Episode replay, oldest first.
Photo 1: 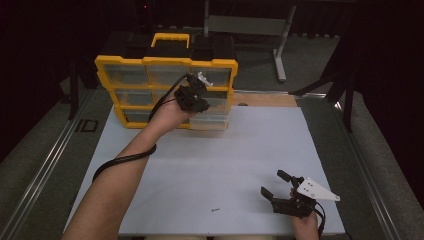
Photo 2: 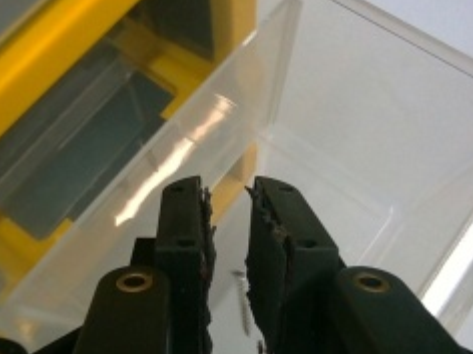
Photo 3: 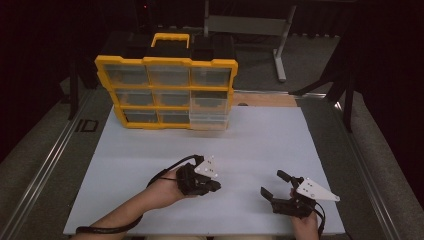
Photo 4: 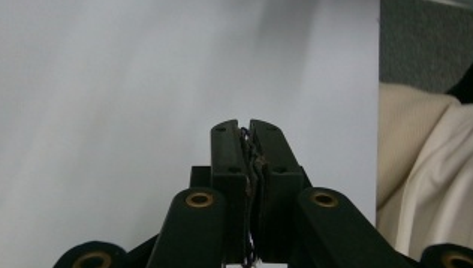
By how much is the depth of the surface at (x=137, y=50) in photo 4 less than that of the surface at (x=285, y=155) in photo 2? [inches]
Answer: 3.0 inches.
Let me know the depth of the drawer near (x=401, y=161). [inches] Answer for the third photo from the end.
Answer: About 6.3 inches.
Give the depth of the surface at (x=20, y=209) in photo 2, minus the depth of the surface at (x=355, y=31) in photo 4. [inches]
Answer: -3.4 inches.
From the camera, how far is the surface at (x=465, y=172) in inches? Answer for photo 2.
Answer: About 5.2 inches.
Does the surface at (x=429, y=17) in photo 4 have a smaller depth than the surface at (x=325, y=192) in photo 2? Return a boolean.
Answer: False
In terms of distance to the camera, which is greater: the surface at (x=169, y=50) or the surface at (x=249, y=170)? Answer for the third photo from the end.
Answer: The surface at (x=249, y=170).
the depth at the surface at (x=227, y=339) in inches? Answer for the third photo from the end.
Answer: About 10.6 inches.
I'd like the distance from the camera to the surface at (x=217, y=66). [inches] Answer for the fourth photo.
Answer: About 9.6 inches.
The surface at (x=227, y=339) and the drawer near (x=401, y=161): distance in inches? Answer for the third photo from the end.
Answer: About 6.5 inches.
